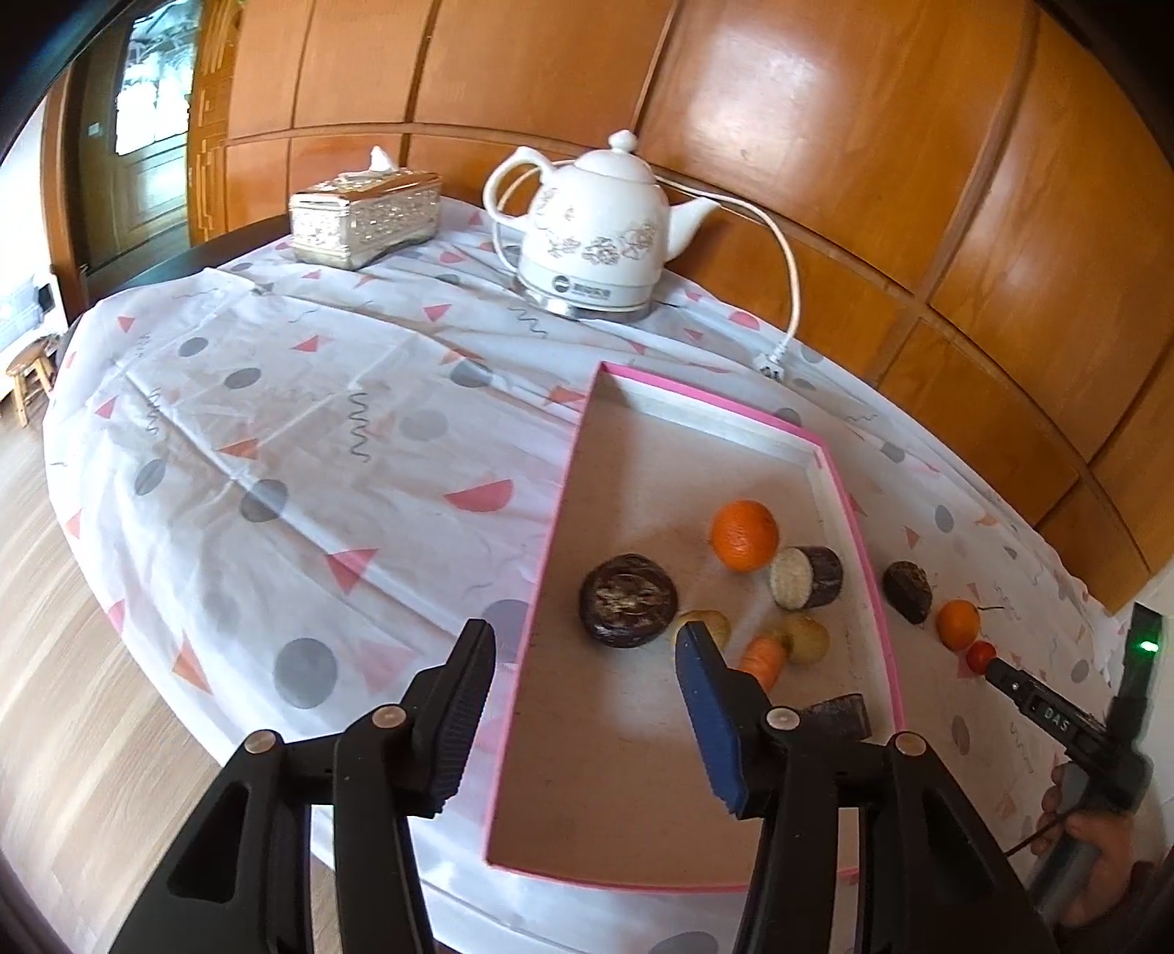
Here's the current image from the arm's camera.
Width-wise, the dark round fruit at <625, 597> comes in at 4.3 centimeters.
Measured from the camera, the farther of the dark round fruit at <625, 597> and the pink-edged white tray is the dark round fruit.
